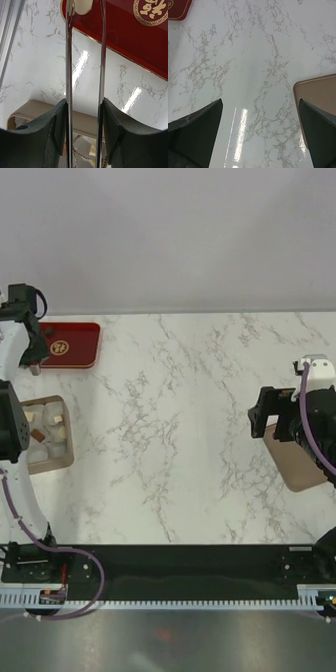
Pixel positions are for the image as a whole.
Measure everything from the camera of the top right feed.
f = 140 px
### Robot self-check: advance 21cm in gripper direction; still short of the flat tan lid seen at (x=335, y=101)? True or false?
False

### Is the flat tan lid seen at (x=335, y=101) sitting left or right of the fingertips?
I'm going with right.

